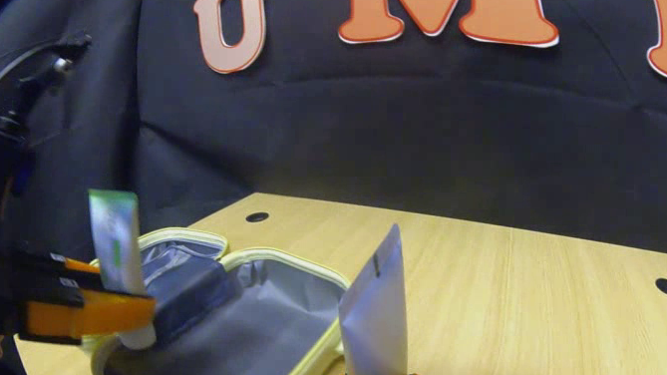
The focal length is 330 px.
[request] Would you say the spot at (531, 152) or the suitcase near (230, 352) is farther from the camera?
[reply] the spot at (531, 152)
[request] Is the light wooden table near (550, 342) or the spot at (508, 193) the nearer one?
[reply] the light wooden table near (550, 342)
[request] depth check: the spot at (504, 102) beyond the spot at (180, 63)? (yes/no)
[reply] no
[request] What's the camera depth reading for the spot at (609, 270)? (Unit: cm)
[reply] 36.4 centimeters
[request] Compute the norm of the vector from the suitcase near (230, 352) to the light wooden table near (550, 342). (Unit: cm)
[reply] 38.8 centimeters
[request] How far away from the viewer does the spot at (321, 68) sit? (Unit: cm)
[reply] 56.6 centimeters
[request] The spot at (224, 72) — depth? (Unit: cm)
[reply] 67.5 centimeters
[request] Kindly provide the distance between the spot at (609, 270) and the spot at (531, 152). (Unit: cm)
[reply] 26.9 centimeters
